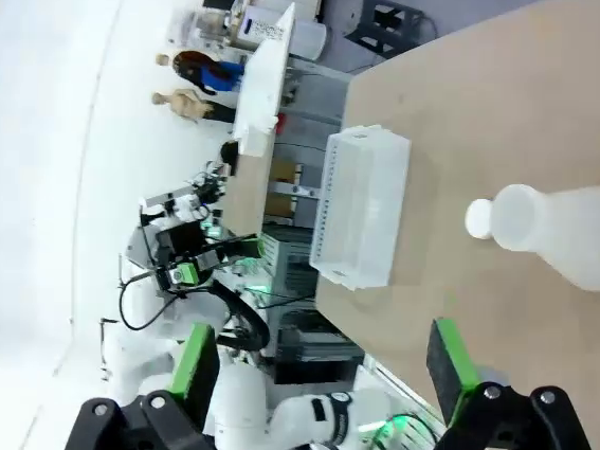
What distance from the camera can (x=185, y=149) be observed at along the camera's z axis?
173.19 inches

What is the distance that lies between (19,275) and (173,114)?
9.207 ft

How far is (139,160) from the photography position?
4.218 meters

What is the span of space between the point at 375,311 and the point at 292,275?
4.057 ft

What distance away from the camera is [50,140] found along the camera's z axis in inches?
148.74

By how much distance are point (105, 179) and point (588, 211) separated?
464.5 centimetres

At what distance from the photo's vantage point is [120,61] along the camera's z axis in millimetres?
3923

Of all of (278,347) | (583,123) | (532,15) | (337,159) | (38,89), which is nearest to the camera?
(583,123)

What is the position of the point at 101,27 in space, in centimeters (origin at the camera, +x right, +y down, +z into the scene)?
(-241.0, -237.1, 374.9)

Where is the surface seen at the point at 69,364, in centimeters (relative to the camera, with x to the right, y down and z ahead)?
(-273.4, 164.6, 375.0)

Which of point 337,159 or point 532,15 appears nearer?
point 532,15

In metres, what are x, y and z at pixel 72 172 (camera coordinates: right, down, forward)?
(-2.685, -0.619, 3.946)

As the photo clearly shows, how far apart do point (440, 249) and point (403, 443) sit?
482mm

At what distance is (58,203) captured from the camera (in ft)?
12.909

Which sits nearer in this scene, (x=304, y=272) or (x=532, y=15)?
(x=532, y=15)

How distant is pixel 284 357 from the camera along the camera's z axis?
6.439ft

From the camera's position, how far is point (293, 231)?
2.262 m

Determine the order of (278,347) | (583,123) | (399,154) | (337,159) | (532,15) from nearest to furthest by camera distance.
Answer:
(583,123) → (532,15) → (399,154) → (337,159) → (278,347)

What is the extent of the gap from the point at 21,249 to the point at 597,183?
16.834 ft

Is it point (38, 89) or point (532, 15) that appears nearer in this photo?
point (532, 15)

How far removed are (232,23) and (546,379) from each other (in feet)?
14.621

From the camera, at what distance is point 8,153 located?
11.788 feet

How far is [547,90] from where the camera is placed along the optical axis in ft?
1.256
